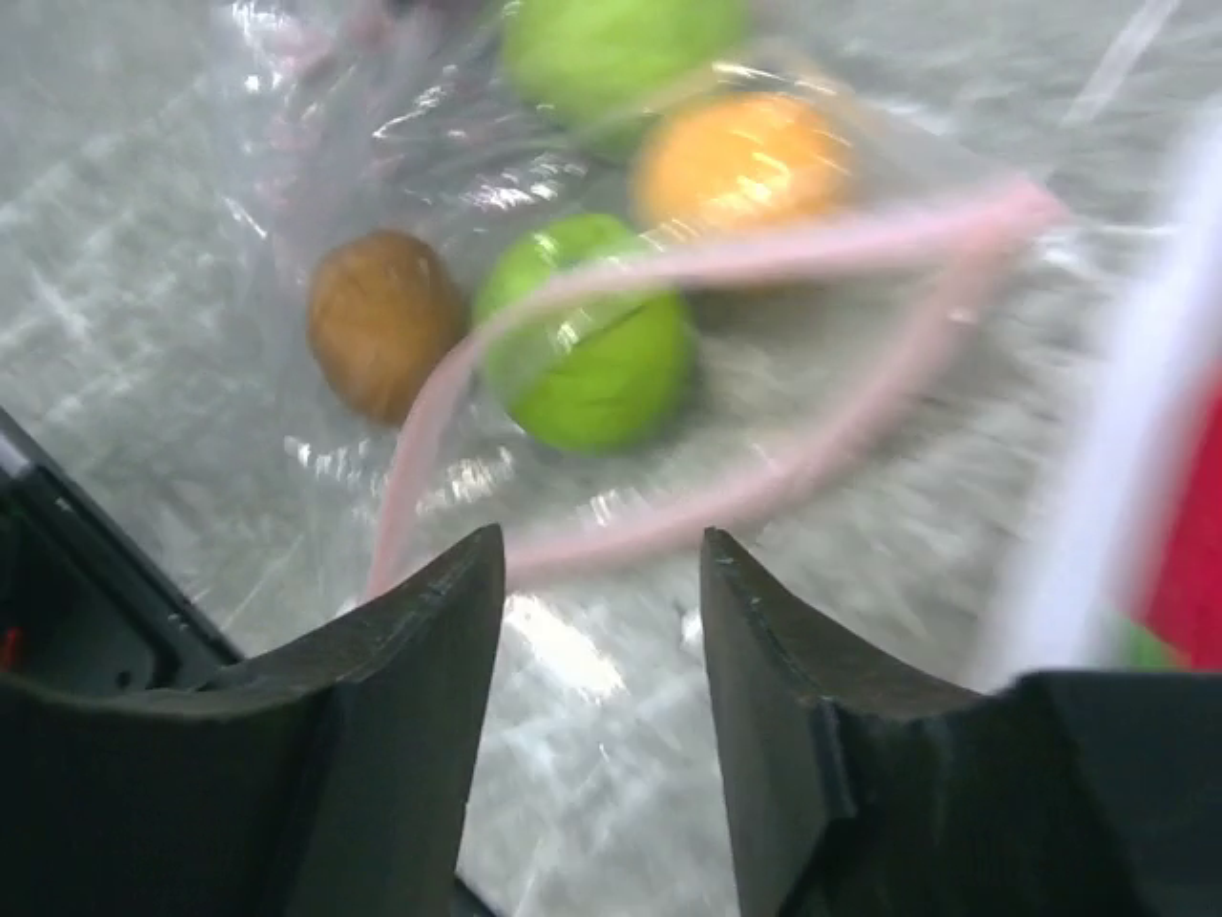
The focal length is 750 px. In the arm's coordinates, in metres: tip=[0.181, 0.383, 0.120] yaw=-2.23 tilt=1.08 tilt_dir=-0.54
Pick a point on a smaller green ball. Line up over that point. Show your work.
Smaller green ball: at (617, 386)
Where the gripper would land: (688, 571)
Offset right in the image ≈ -0.014 m
Offset up in the image ≈ 0.054 m
Image right, in the arm's axes = (cos(yaw), sin(yaw)) = (cos(-2.23), sin(-2.23)) = (-0.612, -0.790)
Image up, in the arm's axes = (-sin(yaw), cos(yaw)) = (0.790, -0.612)
Move = offset right · image right + offset up · image up = -0.014 · (-0.612, -0.790) + 0.054 · (0.790, -0.612) = (0.051, -0.022) m
Goal = tip + move = (0.181, 0.383) + (0.051, -0.022) = (0.232, 0.361) m
Distance to move = √(0.051² + (-0.022)²) = 0.056 m
Lined up before the move (within 0.02 m)? 0.056 ≥ 0.02, so no
